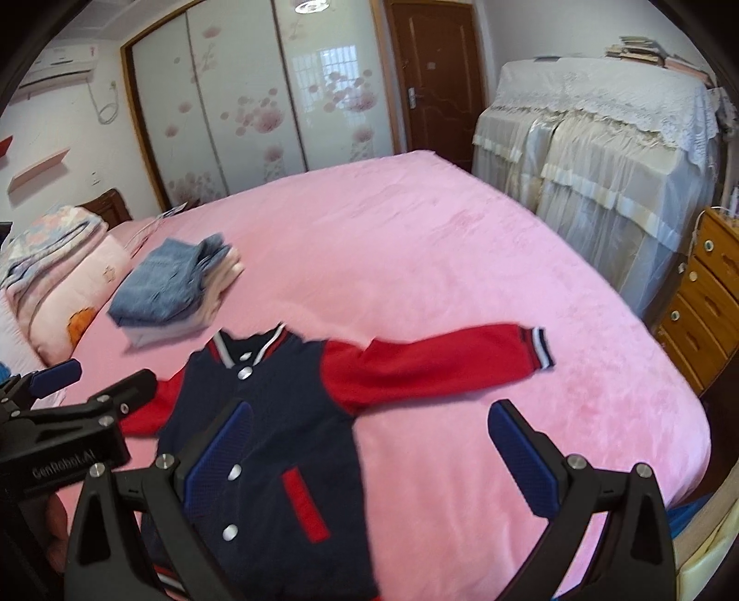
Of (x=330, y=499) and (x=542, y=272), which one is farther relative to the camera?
(x=542, y=272)

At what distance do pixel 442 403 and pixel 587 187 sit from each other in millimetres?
1074

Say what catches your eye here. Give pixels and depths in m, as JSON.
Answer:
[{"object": "jacket", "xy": [273, 435], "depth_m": 0.307}]

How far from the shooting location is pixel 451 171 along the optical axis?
0.986 metres

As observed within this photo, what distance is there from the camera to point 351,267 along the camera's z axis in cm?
56.3

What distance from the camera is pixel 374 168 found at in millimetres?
1214

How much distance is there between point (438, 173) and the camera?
990mm

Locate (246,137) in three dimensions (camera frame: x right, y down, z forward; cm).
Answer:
(-95.0, -138.8, 168.8)

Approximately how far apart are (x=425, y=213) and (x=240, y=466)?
2.270 ft

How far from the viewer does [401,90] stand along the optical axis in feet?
6.588

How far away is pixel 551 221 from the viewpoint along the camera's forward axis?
102.0 cm

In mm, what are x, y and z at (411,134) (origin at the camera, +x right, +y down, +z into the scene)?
(395, -1801, 2328)

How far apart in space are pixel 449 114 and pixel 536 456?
9.999 feet

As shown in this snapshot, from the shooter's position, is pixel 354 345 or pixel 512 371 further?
pixel 354 345

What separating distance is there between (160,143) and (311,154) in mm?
1385

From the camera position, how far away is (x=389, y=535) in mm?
212

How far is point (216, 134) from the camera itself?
1.617 m

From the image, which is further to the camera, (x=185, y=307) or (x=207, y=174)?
(x=207, y=174)
